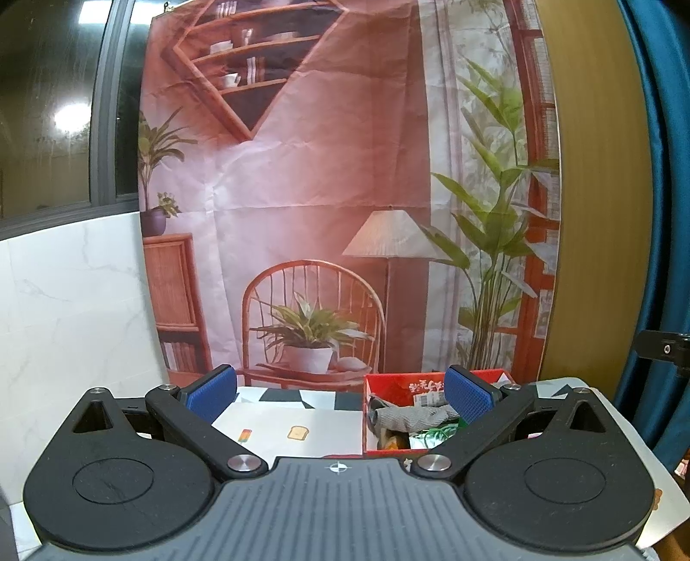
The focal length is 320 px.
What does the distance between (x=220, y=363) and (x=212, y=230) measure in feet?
1.33

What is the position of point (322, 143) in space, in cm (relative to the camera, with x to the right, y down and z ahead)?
(-4.1, -35.0, 72.4)

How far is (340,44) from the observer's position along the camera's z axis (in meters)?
0.64

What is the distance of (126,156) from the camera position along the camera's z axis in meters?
0.92

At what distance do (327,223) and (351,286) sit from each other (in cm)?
17.1

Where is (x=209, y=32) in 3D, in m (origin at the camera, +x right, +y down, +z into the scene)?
(-0.361, -0.715, 0.631)

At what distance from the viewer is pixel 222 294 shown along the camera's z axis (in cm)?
86.5

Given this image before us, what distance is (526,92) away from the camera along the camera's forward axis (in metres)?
0.62

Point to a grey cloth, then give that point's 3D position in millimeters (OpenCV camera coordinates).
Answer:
(410, 417), at (115, 207, 487)

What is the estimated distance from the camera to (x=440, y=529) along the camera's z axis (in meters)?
0.04

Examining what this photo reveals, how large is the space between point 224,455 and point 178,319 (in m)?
0.96

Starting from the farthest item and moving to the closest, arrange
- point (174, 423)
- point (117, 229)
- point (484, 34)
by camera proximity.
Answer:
point (117, 229) → point (484, 34) → point (174, 423)

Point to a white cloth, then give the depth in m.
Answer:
(293, 421), 0.665 m

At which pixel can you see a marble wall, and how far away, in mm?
(73, 311), 837 mm

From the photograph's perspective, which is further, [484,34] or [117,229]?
[117,229]

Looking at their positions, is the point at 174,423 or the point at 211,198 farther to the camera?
the point at 211,198

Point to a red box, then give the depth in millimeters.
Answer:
(431, 382), 609 millimeters

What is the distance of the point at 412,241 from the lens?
30.77 inches

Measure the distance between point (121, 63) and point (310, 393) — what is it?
52.17 inches

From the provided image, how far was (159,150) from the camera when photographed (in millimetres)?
747

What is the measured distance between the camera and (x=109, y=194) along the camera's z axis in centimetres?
90.8
